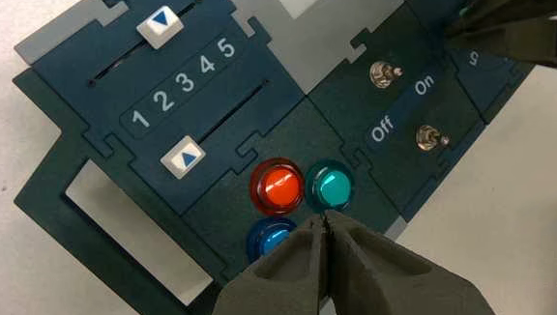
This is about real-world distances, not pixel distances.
| measured distance point (161, 231) to point (267, 214) | 0.101 m |
| measured distance point (354, 6) to point (358, 22) | 0.010 m |
| measured distance point (542, 278) to point (337, 245) | 0.445 m |
| distance from camera to point (354, 6) | 0.258 m |
